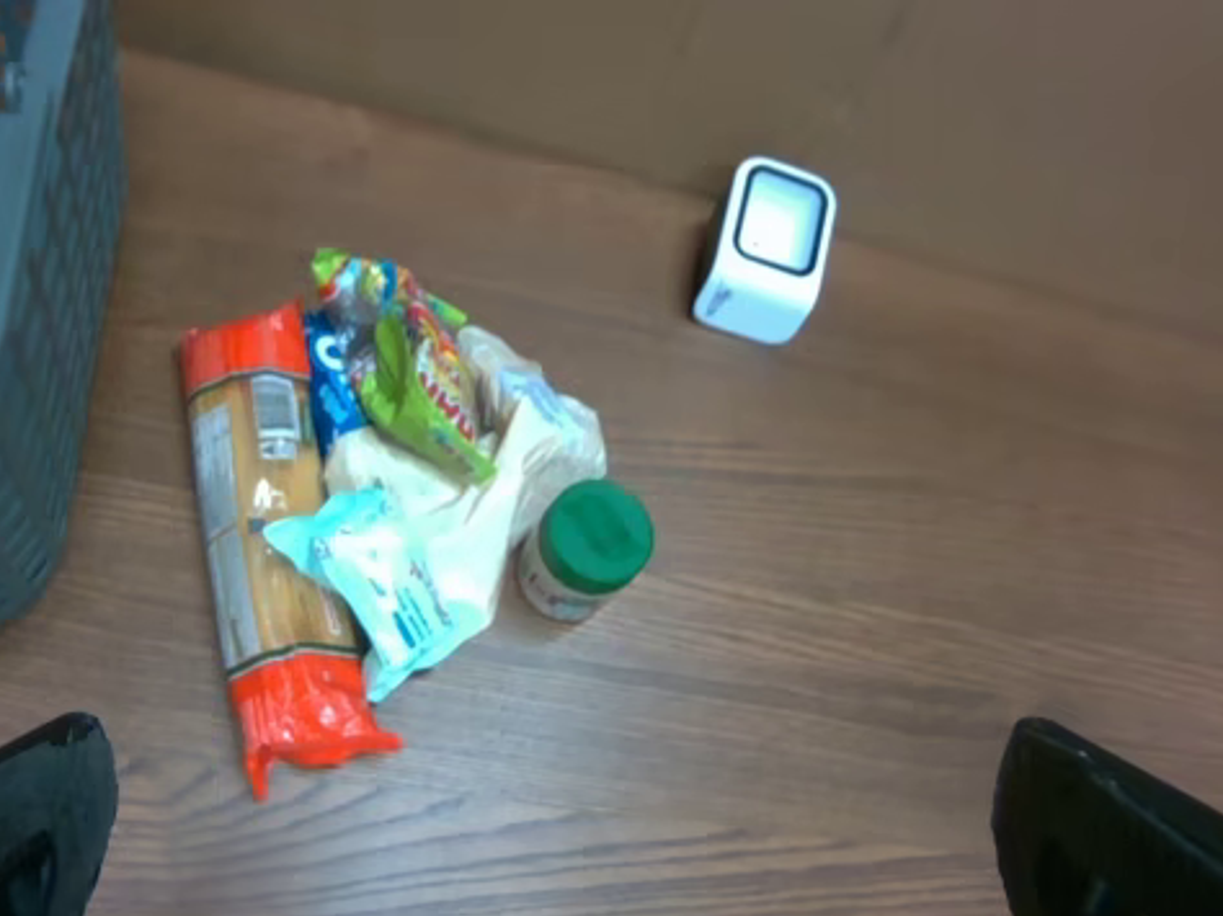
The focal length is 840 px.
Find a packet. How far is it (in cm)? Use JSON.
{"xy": [287, 623], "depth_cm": 46.0}
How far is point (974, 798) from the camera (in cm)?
57.7
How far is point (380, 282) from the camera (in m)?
0.544
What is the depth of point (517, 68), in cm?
68.2
